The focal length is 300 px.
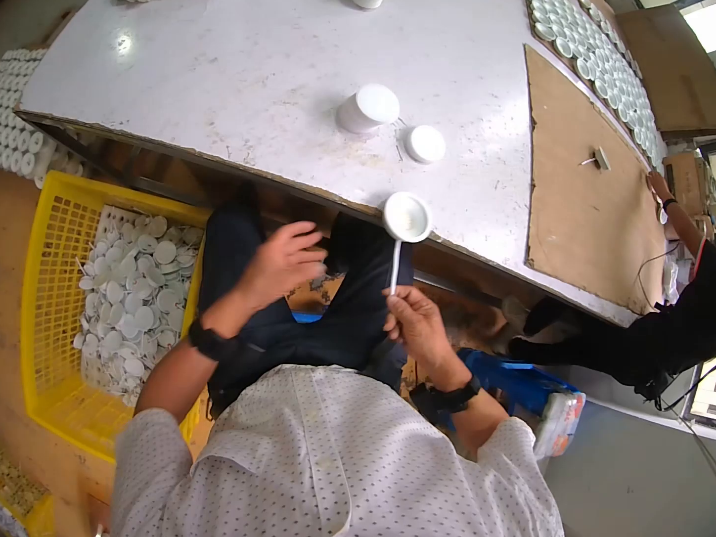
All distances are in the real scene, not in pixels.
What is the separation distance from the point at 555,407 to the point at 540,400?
71mm

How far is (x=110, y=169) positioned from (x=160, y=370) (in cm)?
88.6

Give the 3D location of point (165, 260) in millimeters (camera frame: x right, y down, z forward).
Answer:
(-577, -22, 781)

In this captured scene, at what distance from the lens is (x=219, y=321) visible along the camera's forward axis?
33.0cm

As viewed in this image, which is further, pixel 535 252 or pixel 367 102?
pixel 535 252

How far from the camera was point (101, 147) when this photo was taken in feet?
2.26

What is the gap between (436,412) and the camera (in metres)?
0.42

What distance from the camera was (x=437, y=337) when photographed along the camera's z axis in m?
0.40

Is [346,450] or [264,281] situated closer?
[346,450]

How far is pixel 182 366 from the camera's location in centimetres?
29.8

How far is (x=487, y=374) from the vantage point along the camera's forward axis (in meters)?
1.10

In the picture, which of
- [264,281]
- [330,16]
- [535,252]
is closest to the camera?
[264,281]

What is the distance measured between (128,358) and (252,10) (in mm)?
944

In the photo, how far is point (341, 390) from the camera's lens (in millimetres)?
338

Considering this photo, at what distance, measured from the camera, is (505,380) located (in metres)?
1.06

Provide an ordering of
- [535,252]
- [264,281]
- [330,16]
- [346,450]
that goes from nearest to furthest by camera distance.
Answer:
[346,450] → [264,281] → [330,16] → [535,252]

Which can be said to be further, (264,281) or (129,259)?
(129,259)

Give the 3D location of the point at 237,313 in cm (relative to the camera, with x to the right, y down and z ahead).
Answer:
(-14.5, 5.5, 34.4)

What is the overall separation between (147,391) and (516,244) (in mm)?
620

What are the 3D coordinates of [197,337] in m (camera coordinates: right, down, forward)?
(-0.188, 0.082, 0.315)

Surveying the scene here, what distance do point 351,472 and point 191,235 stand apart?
90.3 cm

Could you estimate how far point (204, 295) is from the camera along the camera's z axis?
50.0 centimetres

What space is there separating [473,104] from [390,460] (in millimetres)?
576
